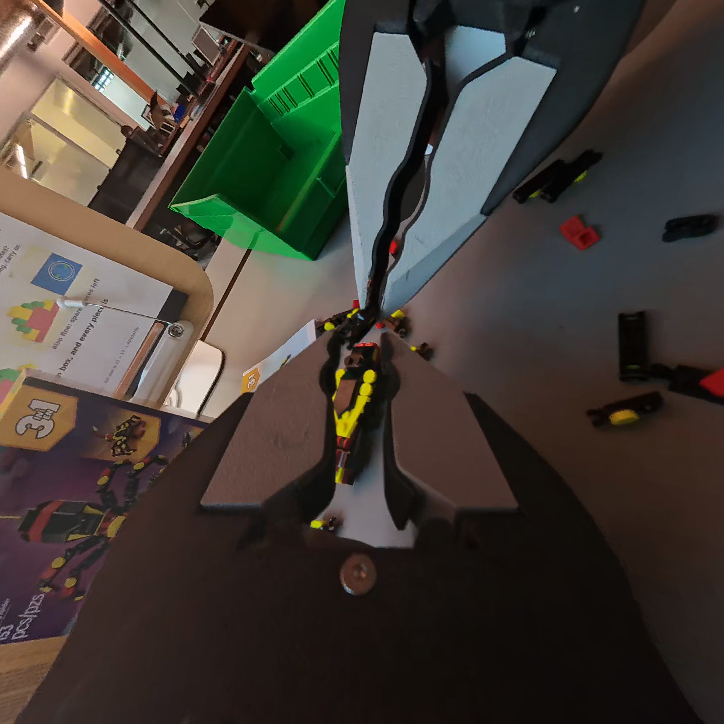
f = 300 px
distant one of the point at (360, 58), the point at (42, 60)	point at (42, 60)
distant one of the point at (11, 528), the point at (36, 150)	point at (36, 150)
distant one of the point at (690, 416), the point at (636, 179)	point at (636, 179)
